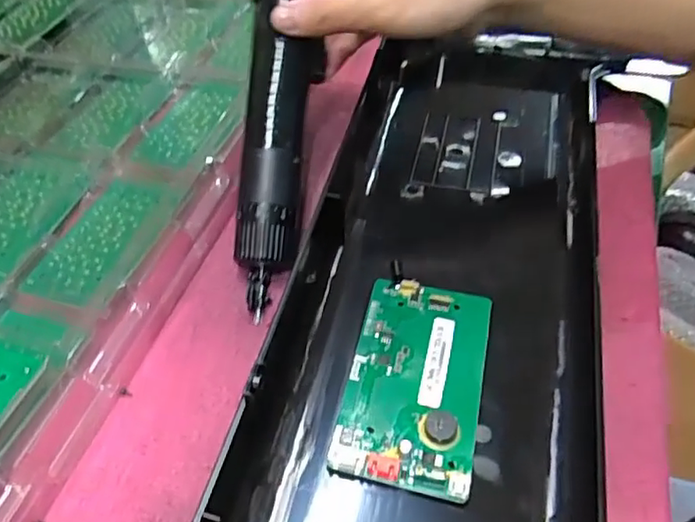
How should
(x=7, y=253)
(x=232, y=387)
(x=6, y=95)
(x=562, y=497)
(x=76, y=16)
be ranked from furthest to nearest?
(x=76, y=16)
(x=6, y=95)
(x=7, y=253)
(x=232, y=387)
(x=562, y=497)

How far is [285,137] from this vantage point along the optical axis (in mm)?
328

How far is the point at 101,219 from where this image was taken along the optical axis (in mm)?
355

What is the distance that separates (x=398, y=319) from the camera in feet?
1.011

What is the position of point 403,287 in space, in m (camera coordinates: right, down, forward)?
(0.029, 0.014, 0.317)

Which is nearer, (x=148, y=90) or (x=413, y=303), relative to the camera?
(x=413, y=303)

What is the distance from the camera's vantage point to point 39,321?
11.96 inches

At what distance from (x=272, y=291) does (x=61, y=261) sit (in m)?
0.125

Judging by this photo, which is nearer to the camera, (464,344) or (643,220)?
(464,344)

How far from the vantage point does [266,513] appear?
0.808 feet

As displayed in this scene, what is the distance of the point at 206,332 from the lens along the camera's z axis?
31.3cm

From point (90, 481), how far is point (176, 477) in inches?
1.56

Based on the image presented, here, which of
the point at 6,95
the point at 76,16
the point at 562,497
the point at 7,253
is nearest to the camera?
the point at 562,497

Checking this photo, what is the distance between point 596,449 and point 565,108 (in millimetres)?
250

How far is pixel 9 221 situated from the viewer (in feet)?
1.161

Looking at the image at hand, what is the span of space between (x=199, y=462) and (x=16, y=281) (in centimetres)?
15.3

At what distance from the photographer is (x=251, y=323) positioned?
31.6 centimetres

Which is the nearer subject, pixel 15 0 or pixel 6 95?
pixel 6 95

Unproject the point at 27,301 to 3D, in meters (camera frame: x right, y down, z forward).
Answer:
(-0.175, 0.022, 0.311)

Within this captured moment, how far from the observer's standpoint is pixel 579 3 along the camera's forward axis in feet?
1.101

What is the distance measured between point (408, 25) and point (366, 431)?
0.700 feet

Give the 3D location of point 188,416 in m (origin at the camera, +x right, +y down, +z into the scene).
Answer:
(-0.077, 0.075, 0.280)

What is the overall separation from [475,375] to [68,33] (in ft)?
1.504
